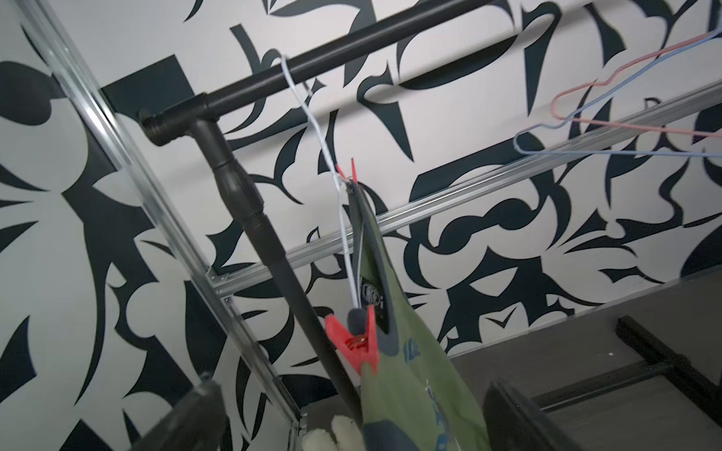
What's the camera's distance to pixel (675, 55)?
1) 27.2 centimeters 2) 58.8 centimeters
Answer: 2
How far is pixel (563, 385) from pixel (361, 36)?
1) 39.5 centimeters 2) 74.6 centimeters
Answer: 2
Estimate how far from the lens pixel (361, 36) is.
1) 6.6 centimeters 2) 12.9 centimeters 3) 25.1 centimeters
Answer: 3
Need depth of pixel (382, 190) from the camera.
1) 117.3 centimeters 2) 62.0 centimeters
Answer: 2
